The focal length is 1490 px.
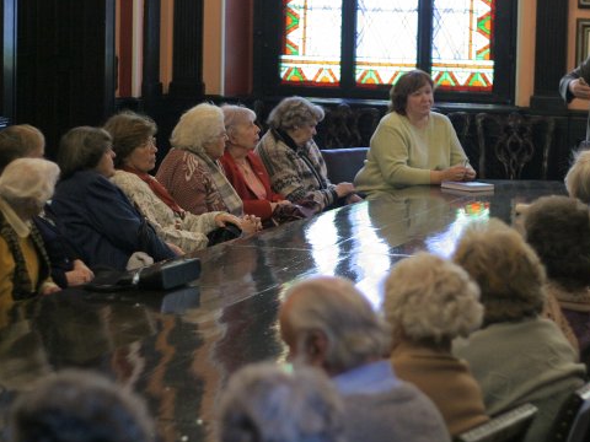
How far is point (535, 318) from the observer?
367 centimetres

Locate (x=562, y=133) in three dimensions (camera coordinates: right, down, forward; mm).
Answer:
(1895, -623, 10556)

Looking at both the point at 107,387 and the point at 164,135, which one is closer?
the point at 107,387

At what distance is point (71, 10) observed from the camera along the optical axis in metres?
10.4

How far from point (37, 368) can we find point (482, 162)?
7.25 meters

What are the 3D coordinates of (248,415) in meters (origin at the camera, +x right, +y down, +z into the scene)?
(-0.07, 0.29, 2.21)

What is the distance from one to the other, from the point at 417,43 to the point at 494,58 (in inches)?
23.3

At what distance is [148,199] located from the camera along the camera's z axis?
652 centimetres

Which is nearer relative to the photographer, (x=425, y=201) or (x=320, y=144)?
(x=425, y=201)

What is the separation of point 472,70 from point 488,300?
757 cm

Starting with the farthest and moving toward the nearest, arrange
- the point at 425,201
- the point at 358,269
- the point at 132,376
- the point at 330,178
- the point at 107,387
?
1. the point at 330,178
2. the point at 425,201
3. the point at 358,269
4. the point at 132,376
5. the point at 107,387

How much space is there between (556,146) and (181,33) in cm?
290

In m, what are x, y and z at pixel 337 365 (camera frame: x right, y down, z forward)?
(0.08, 0.28, 2.86)

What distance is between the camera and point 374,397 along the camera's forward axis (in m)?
2.80

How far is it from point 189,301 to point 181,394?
1.23m

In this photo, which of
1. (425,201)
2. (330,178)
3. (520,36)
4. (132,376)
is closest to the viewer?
(132,376)

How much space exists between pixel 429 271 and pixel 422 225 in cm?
346

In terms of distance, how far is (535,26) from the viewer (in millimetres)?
10683

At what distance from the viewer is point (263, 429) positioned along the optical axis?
2202 millimetres

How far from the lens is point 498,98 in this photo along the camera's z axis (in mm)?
10979

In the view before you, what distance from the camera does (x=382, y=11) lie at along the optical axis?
1121cm

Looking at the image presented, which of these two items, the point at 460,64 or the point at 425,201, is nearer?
the point at 425,201

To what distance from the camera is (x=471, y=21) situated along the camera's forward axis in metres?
11.1
